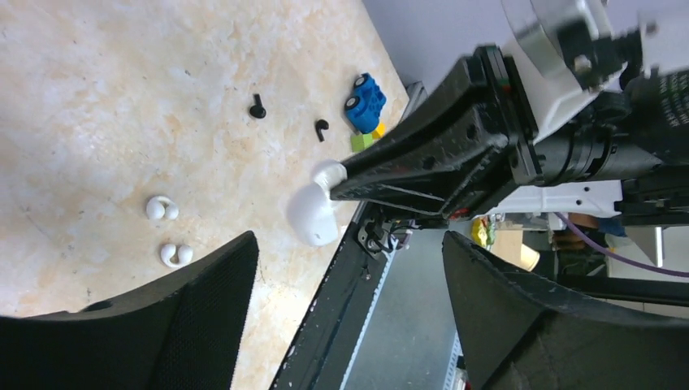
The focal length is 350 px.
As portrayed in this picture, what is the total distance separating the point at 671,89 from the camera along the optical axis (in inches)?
6.17

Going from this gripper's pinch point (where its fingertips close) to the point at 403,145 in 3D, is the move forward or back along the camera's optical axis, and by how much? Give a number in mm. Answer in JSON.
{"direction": "forward", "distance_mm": 67}

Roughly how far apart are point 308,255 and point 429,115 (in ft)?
1.048

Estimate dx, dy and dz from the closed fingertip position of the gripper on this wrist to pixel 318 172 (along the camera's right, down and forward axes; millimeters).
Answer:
(-20, -33, 73)

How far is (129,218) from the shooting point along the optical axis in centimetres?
30.6

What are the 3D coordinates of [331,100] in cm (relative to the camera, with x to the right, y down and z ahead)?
(-2.8, -14.4, 53.6)

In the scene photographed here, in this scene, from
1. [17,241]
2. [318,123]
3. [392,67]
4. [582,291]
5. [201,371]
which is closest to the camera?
[201,371]

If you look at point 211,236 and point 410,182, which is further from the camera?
point 211,236

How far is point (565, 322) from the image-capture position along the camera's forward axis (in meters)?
0.065

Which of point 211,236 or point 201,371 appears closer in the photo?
point 201,371

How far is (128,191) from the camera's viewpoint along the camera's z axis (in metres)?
0.308

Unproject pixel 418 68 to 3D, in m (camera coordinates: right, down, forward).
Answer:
(0.145, -0.268, 0.742)

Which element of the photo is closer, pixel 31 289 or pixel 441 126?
pixel 441 126

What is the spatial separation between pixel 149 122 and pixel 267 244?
18.4 cm

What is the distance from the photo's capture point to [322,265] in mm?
499

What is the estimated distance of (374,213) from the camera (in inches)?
23.11

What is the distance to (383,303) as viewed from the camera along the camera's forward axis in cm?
60.1

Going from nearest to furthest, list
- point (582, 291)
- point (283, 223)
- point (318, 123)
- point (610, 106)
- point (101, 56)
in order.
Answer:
point (610, 106)
point (101, 56)
point (283, 223)
point (318, 123)
point (582, 291)

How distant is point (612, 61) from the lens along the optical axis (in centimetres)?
12.7

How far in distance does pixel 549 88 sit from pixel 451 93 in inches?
1.89

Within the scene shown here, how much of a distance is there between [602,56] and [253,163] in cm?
35.5

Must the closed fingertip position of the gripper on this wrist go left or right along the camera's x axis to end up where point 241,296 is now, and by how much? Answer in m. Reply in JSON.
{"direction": "left", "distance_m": 0.039}

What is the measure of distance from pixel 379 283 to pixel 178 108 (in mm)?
409

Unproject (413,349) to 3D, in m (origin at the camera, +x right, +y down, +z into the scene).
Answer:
(0.123, 0.298, 0.674)

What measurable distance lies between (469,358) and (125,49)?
1.187 ft

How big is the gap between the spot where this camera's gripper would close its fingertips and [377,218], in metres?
0.443

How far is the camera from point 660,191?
221 millimetres
